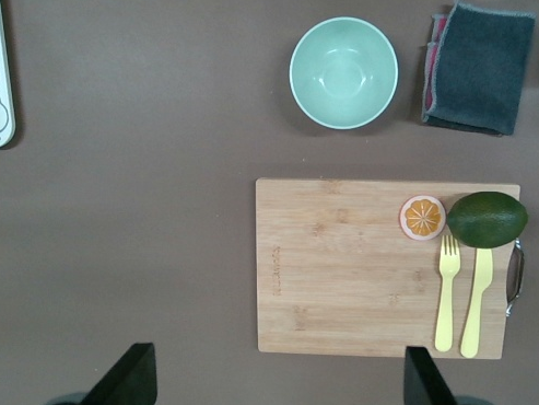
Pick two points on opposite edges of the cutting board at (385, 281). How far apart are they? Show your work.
True span ≈ 24.1 cm
Opposite edges: (384, 355), (388, 181)
Span in pixels = √((388 − 384)² + (355 − 181)²) = 174 px
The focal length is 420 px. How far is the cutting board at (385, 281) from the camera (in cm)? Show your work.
Distance from the camera = focal length × true span ÷ span in pixels = 420 × 24.1 ÷ 174 = 58.2 cm
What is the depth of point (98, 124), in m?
0.550
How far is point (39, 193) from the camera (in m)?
0.571
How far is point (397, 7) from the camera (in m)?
0.506
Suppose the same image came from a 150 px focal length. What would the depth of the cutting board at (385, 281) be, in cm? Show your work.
Distance from the camera = focal length × true span ÷ span in pixels = 150 × 24.1 ÷ 174 = 20.8 cm
